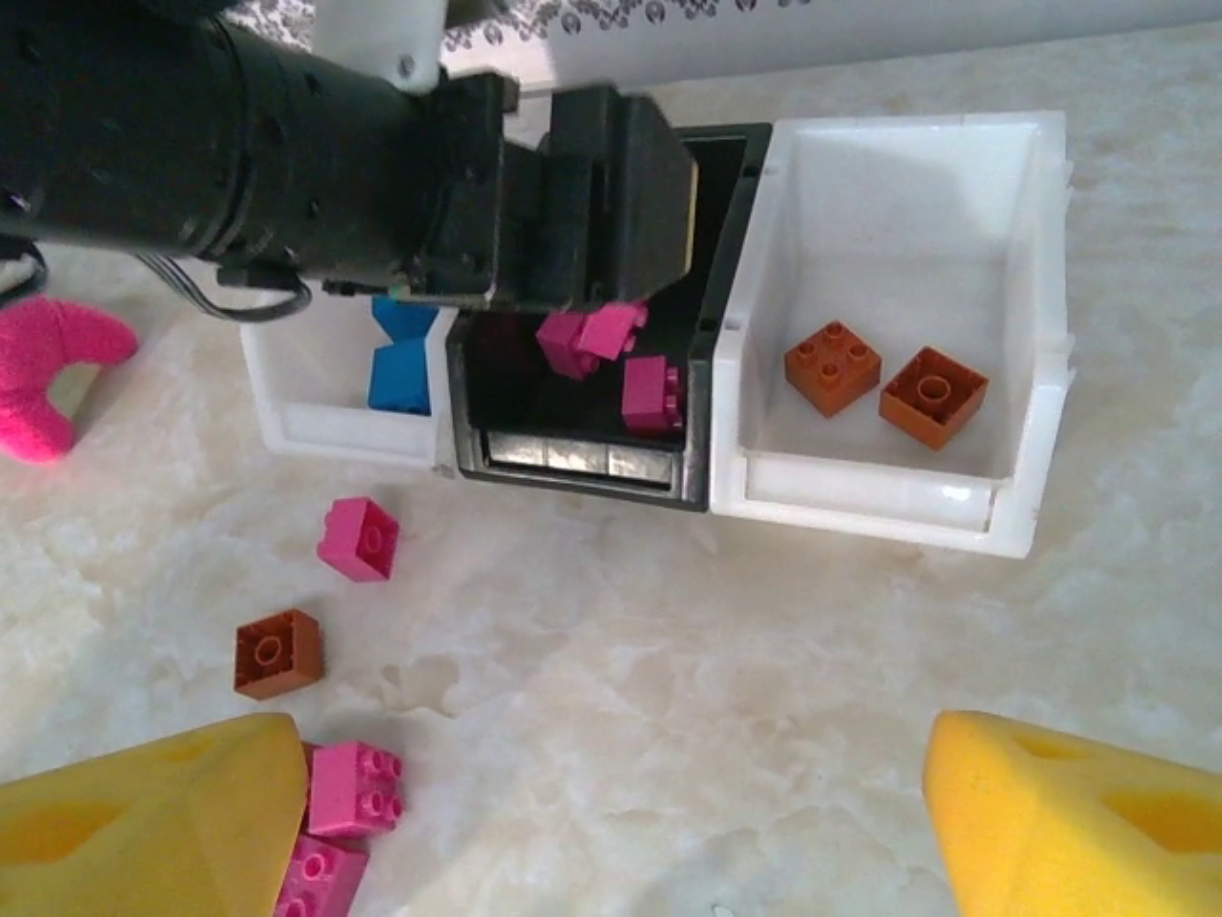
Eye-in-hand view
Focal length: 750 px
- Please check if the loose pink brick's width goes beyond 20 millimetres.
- yep
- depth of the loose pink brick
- roughly 351 millimetres
